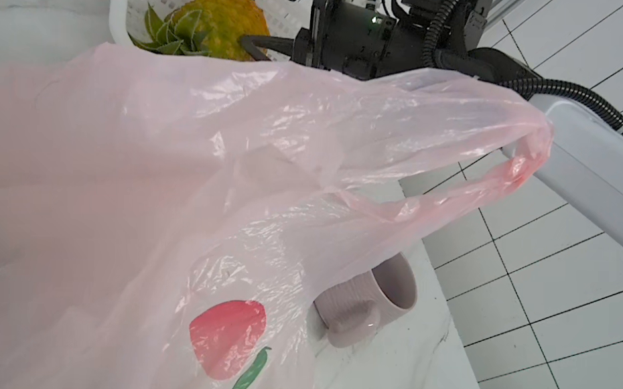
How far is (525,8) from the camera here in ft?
2.739

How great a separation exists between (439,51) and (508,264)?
0.506 meters

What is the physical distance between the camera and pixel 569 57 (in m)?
0.779

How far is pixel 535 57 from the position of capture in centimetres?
81.2

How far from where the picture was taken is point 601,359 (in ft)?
2.243

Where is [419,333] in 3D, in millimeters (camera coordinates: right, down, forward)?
(158, 199, 683)

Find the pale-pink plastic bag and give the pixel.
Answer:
[18, 248]

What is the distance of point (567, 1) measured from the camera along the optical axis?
79.5 cm

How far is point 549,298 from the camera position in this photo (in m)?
0.739

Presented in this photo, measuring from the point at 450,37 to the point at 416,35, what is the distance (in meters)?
0.028

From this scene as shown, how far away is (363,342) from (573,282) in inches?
14.33

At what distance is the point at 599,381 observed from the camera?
0.681 metres

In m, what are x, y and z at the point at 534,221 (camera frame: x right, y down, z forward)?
(0.356, 0.045, 0.773)

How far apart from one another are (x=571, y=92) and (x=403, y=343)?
0.392 m

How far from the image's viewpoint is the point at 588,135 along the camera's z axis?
0.349 m
